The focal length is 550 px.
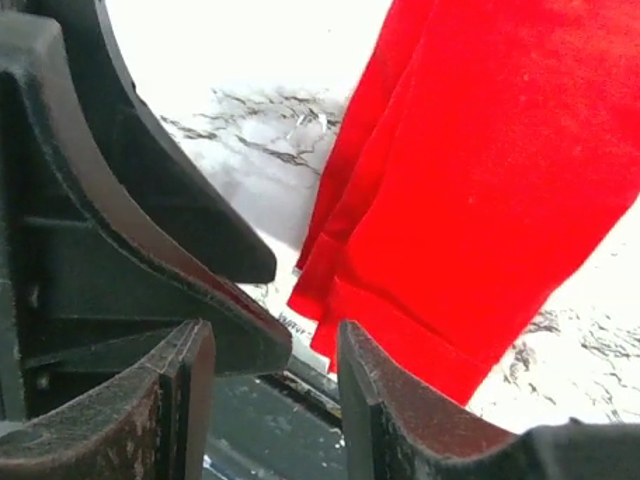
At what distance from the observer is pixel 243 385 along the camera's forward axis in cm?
26.6

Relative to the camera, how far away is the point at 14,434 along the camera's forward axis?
7.3 cm

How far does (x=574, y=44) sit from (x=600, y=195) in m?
0.05

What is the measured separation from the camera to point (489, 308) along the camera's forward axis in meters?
0.19

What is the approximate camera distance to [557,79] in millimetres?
177

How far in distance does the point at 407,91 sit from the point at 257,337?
3.78 inches

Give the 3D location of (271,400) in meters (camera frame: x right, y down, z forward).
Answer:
(-0.023, 0.078, 0.262)

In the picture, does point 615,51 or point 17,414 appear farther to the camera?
point 615,51

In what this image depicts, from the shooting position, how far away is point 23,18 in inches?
4.06

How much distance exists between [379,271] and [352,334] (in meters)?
0.07

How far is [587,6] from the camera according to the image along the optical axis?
0.17 m

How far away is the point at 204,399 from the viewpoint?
0.13m

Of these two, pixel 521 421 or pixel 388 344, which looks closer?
pixel 388 344

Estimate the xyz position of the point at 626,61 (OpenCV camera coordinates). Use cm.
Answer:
(9.2, -5.4, 17.1)

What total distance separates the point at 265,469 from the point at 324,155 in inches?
6.28

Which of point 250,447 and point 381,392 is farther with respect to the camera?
point 250,447

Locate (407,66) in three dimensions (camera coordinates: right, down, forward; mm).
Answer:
(30, -59, 191)

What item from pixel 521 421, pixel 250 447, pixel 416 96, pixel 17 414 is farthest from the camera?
pixel 250 447

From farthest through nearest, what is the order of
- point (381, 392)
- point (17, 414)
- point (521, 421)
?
1. point (521, 421)
2. point (17, 414)
3. point (381, 392)

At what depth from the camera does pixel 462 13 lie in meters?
0.18

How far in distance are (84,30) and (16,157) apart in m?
0.06

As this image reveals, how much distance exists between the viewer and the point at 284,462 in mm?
266

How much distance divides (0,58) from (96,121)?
7.1cm
